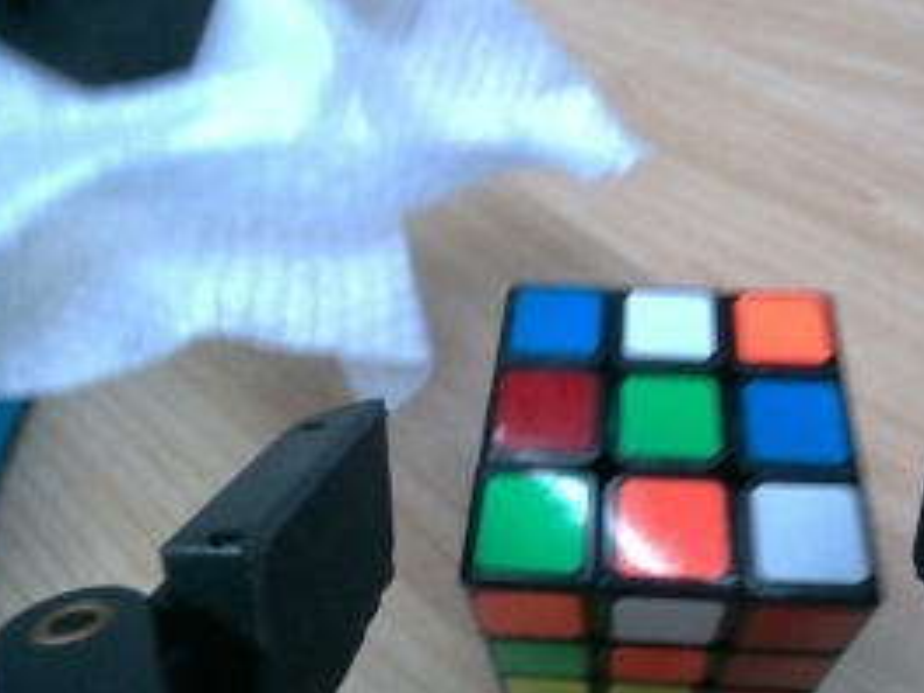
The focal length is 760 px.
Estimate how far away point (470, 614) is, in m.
0.16
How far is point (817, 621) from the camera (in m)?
0.10
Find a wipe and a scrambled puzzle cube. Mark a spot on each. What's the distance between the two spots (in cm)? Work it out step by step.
Wipe: at (155, 215), depth ≈ 9.2 cm
Scrambled puzzle cube: at (670, 582), depth ≈ 9.9 cm
Offset across the image ≈ 7.9 cm
Depth offset = 9.9 - 9.2 = 0.7 cm
Total distance = √(offset across the image² + depth offset²) = √(7.9² + 0.7²) = 7.9 cm
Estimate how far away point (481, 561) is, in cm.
10.0
